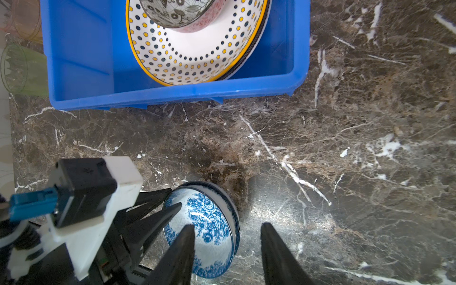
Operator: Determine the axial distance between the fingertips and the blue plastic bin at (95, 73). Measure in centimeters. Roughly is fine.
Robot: 26 cm.
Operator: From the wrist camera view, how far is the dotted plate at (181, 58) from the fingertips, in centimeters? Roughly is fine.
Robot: 23 cm.
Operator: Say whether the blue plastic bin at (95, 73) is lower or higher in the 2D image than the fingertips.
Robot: Higher.
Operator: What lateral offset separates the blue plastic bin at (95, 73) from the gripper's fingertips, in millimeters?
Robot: 242 mm left.
